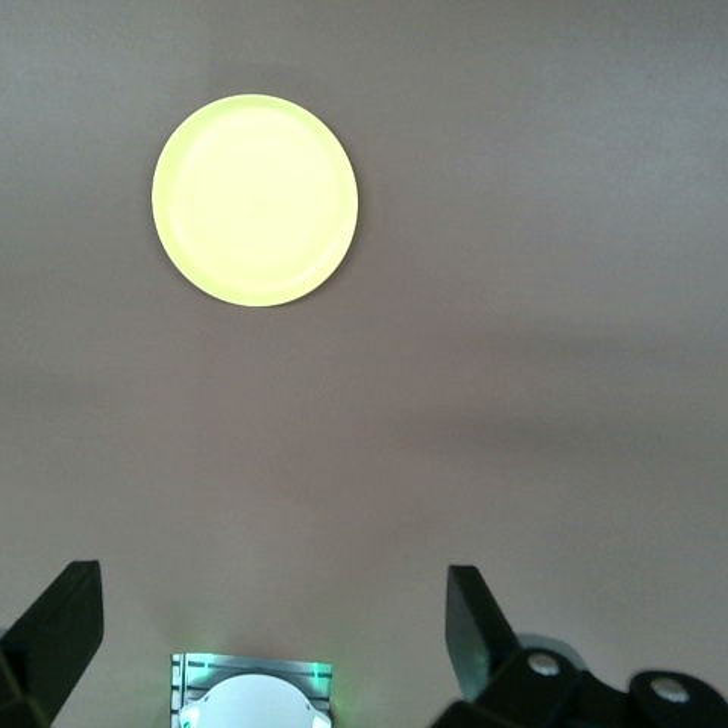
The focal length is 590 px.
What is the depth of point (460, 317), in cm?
57.5
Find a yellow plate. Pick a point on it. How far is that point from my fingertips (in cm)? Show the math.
Where the fingertips would meet: pixel (280, 580), depth: about 16.4 cm
Yellow plate: pixel (257, 203), depth: about 54.1 cm
Ahead = object depth - fingertip depth = 54.1 - 16.4 = 37.7 cm
Right of the fingertips: about -4.7 cm
Down from the fingertips: about -21.0 cm
Distance = sqrt(ahead^2 + right^2 + down^2) = sqrt(37.7^2 + (-4.7)^2 + (-21.0)^2) = 43.4 cm
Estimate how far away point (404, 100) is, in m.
0.517
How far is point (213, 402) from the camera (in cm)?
60.2
